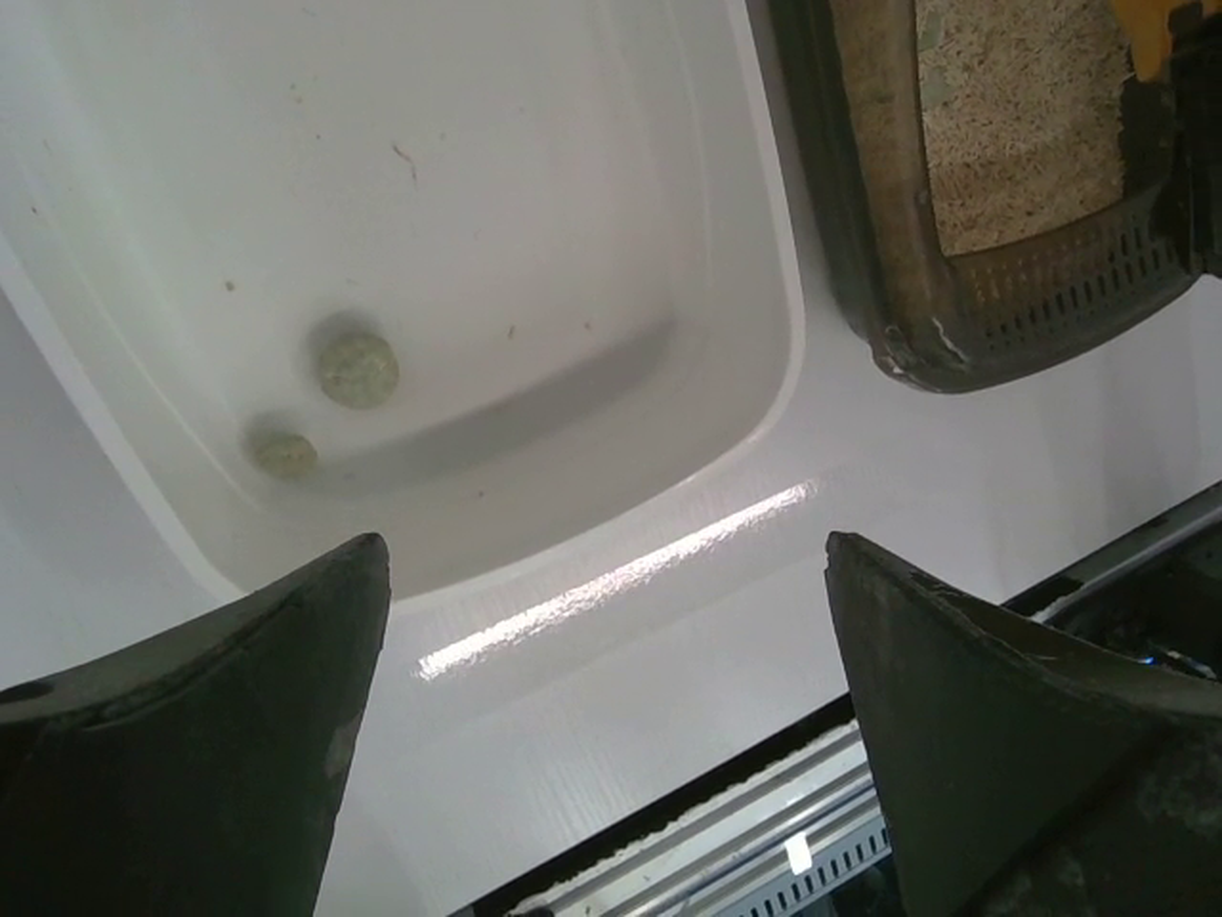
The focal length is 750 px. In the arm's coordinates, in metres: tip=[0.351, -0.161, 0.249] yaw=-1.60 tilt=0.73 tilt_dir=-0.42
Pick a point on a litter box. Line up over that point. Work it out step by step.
Litter box: pixel (527, 191)
Spot straight below the gripper: (456, 405)
Error right in the picture ≈ 0.038 m
Error up in the picture ≈ 0.100 m
Picture right, in the arm's axes = (cos(yaw), sin(yaw)) = (cos(-1.60), sin(-1.60)) = (-0.029, -1.000)
Picture up, in the arm's axes = (-sin(yaw), cos(yaw)) = (1.000, -0.029)
Move = error right × picture right + error up × picture up = 0.038 × (-0.029, -1.000) + 0.100 × (1.000, -0.029) = (0.099, -0.041) m
Target = tip + move = (0.351, -0.161) + (0.099, -0.041) = (0.450, -0.202) m
Length of the move = √(0.099² + (-0.041)²) = 0.107 m
Already lined up (within 0.02 m)? 0.107 ≥ 0.02, so no
